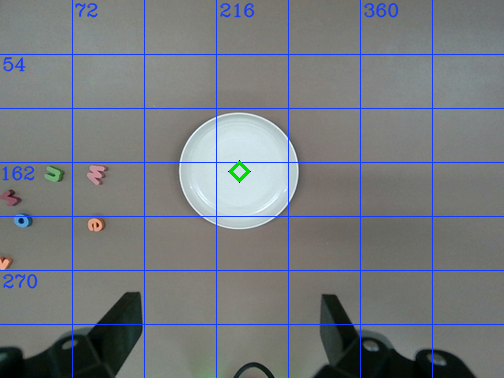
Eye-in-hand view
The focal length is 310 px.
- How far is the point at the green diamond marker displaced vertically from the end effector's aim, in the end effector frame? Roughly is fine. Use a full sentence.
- The TCP, moving up or down in the tool frame to center on the point at the green diamond marker, needs to go 5 centimeters up.
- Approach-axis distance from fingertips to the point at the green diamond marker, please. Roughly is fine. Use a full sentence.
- Counting only the direction the gripper points, the point at the green diamond marker is ahead of the jaw tips by 37 centimeters.
